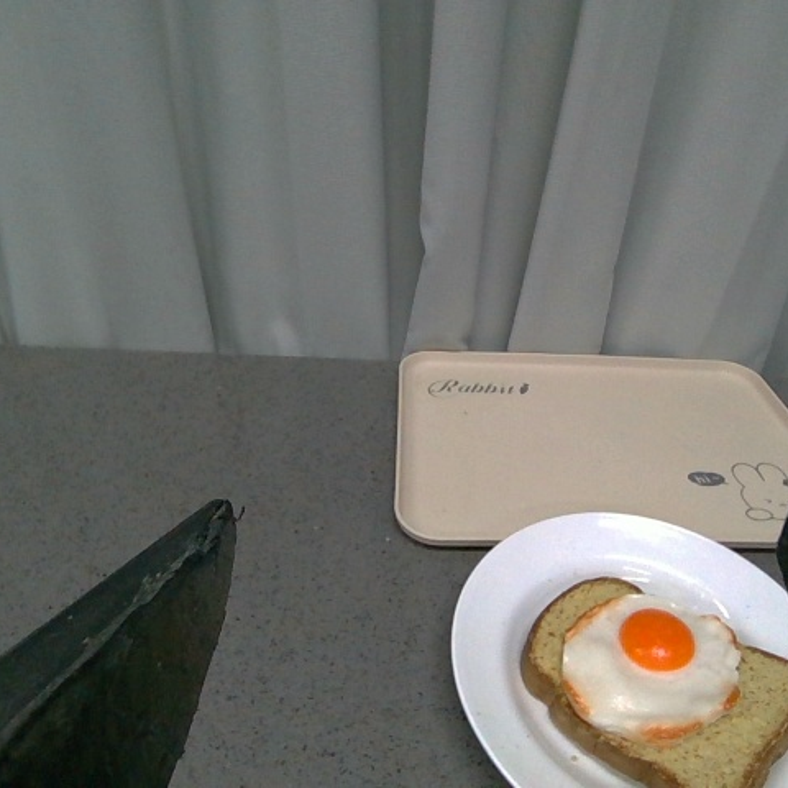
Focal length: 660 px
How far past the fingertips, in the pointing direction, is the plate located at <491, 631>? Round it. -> It's 7 in.
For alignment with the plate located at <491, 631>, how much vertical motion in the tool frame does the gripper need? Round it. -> I'd say 9 in down.
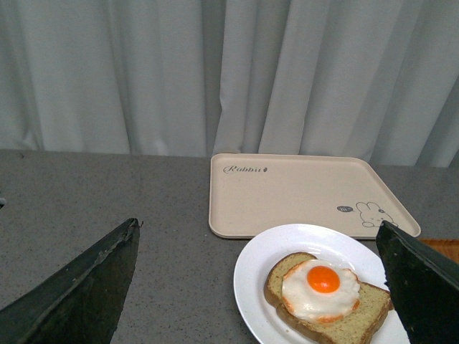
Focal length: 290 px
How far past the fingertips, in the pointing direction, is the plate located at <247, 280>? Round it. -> It's 7 in.
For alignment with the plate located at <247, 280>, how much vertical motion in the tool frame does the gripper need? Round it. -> I'd say 9 in down.
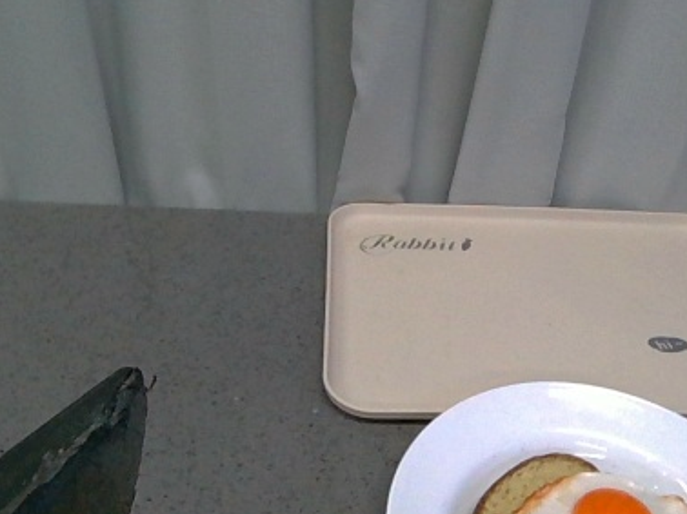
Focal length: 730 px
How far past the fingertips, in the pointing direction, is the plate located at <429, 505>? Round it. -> It's 8 in.
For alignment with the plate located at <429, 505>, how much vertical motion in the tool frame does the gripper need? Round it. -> I'd say 9 in down.
